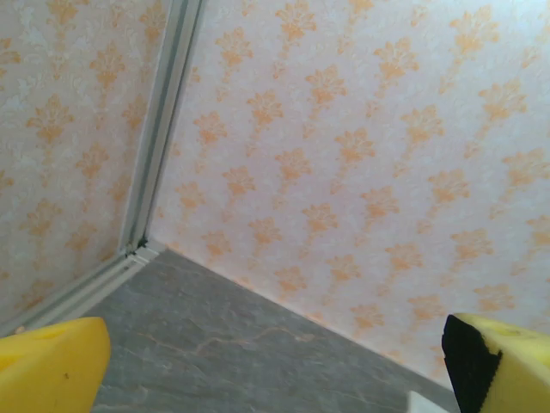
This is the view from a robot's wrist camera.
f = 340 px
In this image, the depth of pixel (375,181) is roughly 50 centimeters.
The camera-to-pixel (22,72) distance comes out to 31 centimeters.
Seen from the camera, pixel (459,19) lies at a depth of 41 centimeters.
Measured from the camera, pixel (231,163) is 55 centimeters away.
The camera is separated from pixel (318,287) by 57 centimeters.
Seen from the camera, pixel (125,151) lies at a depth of 51 centimeters.
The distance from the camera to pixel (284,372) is 45 centimeters.
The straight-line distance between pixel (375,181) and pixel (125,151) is 38 centimeters.
